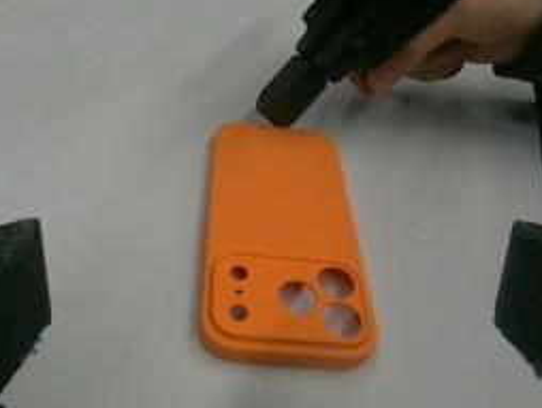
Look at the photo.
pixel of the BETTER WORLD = not in frame
